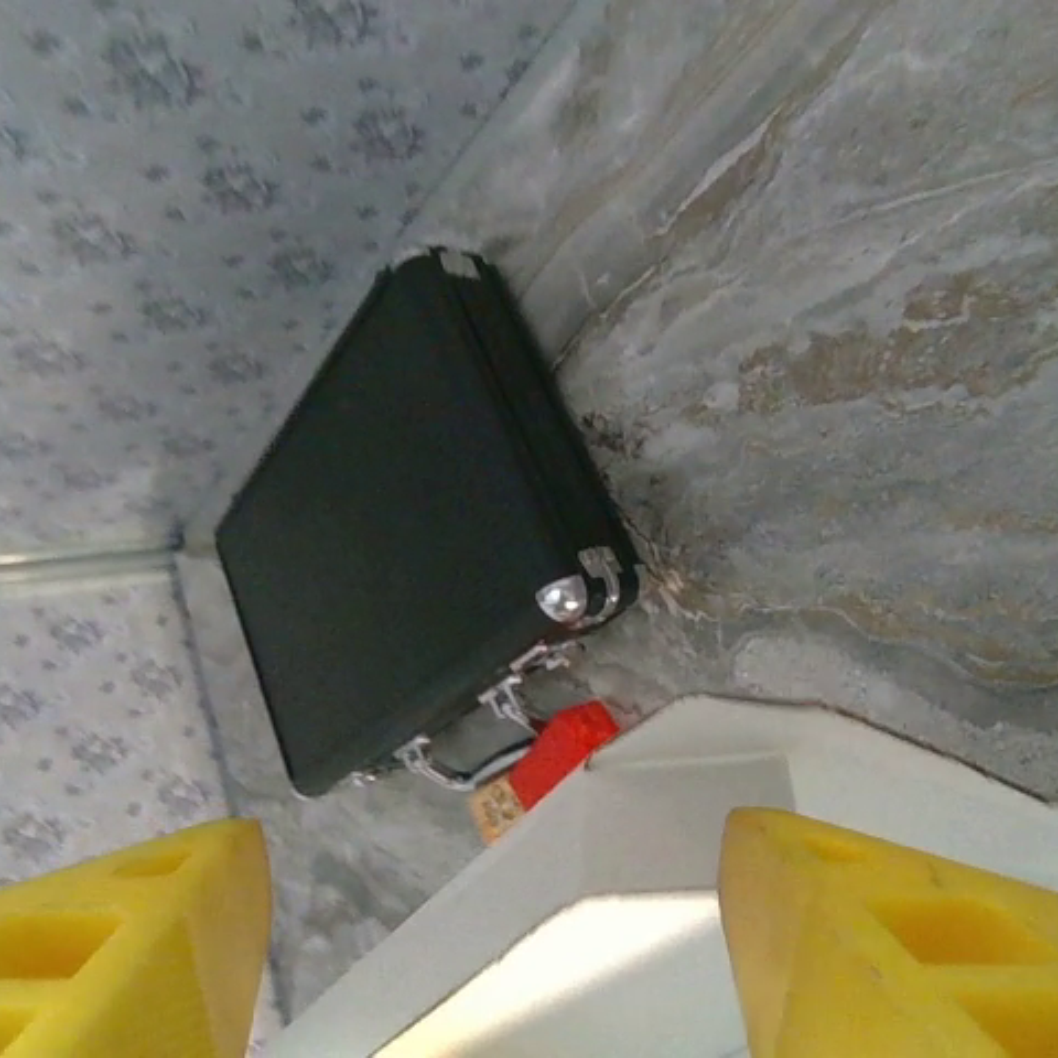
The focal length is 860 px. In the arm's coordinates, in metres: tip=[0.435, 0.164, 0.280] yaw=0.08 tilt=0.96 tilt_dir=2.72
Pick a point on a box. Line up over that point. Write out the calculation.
Box: at (649, 843)
Where the gripper would land: (864, 725)
Gap right in the picture ≈ -0.023 m
Gap up in the picture ≈ -0.019 m
Picture right, in the arm's axes = (cos(yaw), sin(yaw)) = (cos(0.08), sin(0.08)) = (0.997, 0.080)
Picture up, in the arm's axes = (-sin(yaw), cos(yaw)) = (-0.080, 0.997)
Move = gap right × picture right + gap up × picture up = -0.023 × (0.997, 0.080) + (-0.019) × (-0.080, 0.997) = (-0.021, -0.021) m
Goal = tip + move = (0.435, 0.164) + (-0.021, -0.021) = (0.414, 0.143) m
Length of the move = √((-0.021)² + (-0.021)²) = 0.030 m
Lined up to begin with (within 0.02 m)? 0.030 ≥ 0.02, so no
